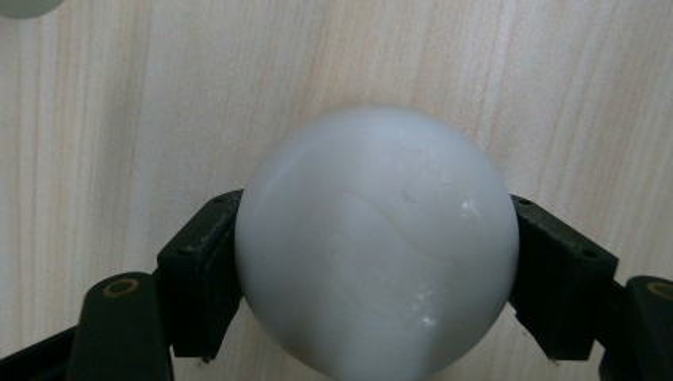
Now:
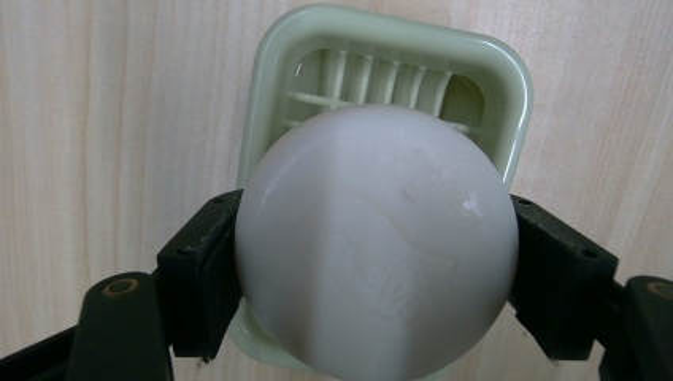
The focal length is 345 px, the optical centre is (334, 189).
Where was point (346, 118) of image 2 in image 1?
moved
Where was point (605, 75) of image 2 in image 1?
out of view
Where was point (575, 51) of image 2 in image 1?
out of view
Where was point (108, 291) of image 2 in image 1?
on the gripper
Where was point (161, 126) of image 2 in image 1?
out of view
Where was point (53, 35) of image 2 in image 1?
out of view
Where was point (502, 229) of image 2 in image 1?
moved
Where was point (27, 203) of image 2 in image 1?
out of view
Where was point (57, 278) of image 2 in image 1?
out of view
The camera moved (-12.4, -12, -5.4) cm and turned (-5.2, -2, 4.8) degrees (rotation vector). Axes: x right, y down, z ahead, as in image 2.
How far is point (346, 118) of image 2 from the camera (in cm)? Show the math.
Match in image 1: it moved, so can't triangulate
Depth by eye ≈ 7.1 cm
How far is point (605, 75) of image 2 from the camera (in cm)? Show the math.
Match in image 1: out of view, so can't triangulate
Depth by eye ≈ 12.9 cm
